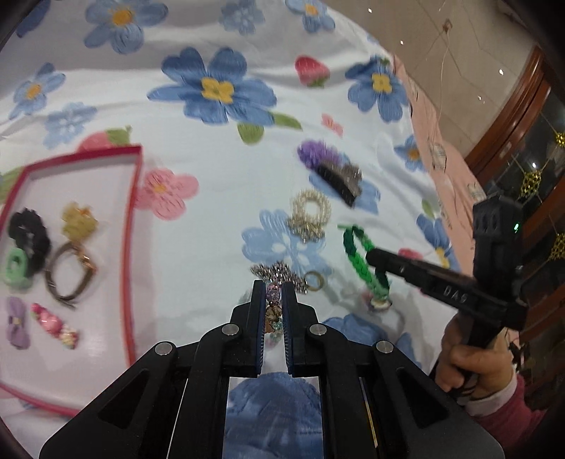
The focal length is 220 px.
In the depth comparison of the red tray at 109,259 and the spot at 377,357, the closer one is the spot at 377,357.
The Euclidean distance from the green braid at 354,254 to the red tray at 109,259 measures 23.7 cm.
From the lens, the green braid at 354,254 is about 20.1 cm away.
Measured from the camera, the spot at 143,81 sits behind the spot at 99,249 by 13.7 cm.
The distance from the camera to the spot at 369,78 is 52.3 cm.
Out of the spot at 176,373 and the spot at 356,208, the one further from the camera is the spot at 356,208.
